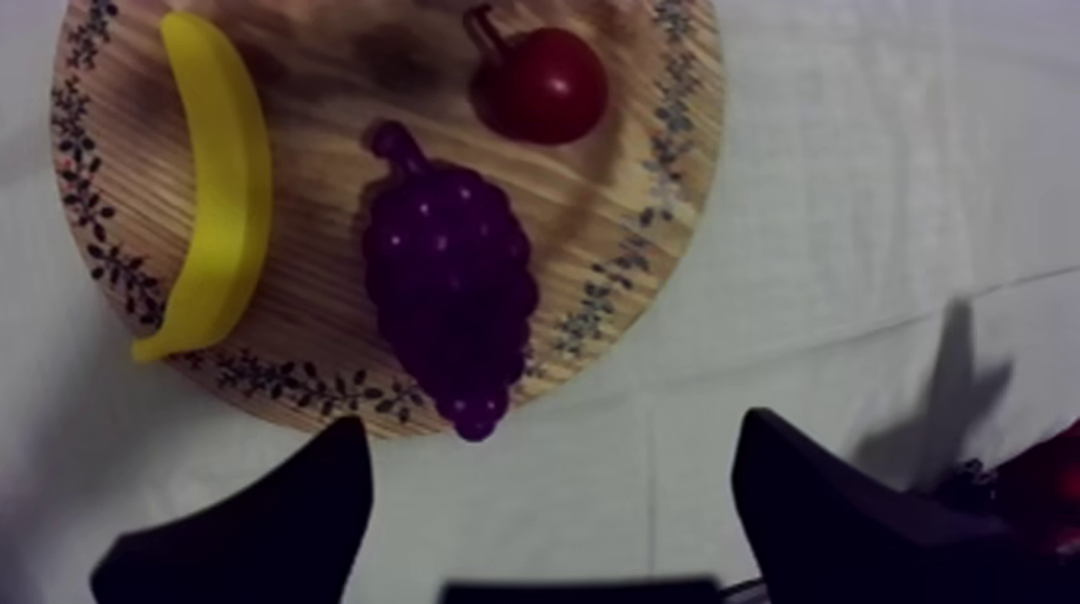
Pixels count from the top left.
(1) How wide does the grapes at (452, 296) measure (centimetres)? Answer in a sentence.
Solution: To grasp the grapes at (452, 296), the gripper must open about 6.7 cm.
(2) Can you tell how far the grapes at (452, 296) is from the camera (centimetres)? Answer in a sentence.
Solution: The grapes at (452, 296) has a depth from the camera of 23.6 cm.
